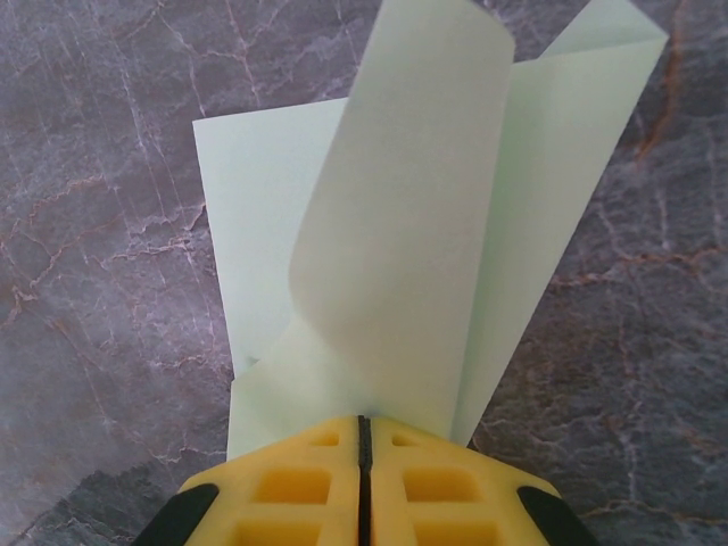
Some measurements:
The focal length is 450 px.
Seen from the camera, of pixel 158,184 and pixel 104,530 the further one is pixel 104,530.
In this photo, of pixel 246,284 and pixel 490,329, the one closer to the camera is pixel 490,329.
The range from the camera to pixel 402,93 is 7.2 cm.
Pixel 676,364 appears at a camera distance of 6.4 cm.
Seen from the camera, pixel 596,353 lies at a depth of 6.9 cm.
